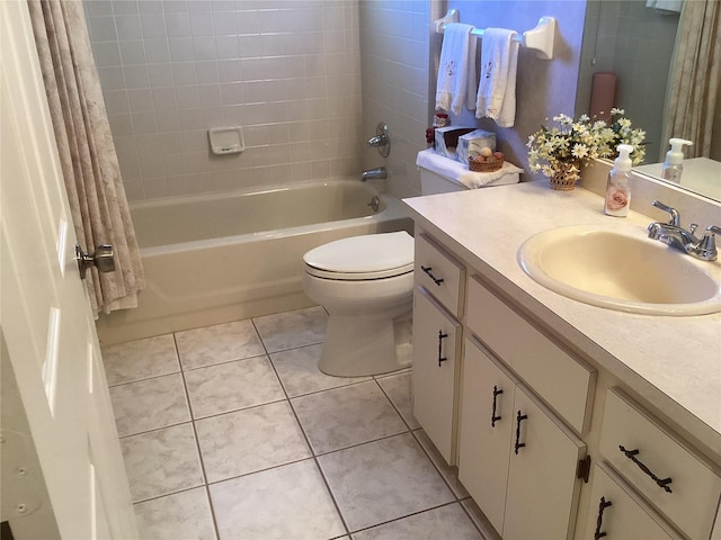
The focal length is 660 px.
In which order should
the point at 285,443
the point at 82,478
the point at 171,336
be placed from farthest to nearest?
the point at 171,336 → the point at 285,443 → the point at 82,478

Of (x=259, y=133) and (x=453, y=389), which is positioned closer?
(x=453, y=389)

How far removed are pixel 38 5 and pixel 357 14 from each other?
1694 mm

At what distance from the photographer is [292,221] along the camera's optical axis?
362 centimetres

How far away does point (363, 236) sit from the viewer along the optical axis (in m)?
2.68

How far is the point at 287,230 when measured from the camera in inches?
119

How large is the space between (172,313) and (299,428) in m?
0.95

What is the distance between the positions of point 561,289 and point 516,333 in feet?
0.53

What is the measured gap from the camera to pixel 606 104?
6.24 ft

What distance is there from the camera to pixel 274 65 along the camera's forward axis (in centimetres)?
332

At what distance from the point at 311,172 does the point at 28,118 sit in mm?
2709

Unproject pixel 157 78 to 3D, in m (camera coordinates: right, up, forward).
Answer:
(-0.97, 0.92, 3.15)

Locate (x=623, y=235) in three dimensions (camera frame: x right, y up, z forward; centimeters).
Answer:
(65, 8, 162)

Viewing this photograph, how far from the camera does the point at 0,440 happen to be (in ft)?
1.69

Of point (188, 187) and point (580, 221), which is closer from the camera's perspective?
point (580, 221)

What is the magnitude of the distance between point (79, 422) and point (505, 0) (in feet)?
6.32

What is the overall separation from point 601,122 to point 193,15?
2.06 meters

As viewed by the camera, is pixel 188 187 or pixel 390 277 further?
pixel 188 187

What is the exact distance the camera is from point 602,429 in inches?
48.9

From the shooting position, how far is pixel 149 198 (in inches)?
132

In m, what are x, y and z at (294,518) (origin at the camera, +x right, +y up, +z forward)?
(-0.19, -0.72, 1.90)

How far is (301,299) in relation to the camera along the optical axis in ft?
10.1

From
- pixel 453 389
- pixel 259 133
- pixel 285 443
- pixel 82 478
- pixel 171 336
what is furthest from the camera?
pixel 259 133
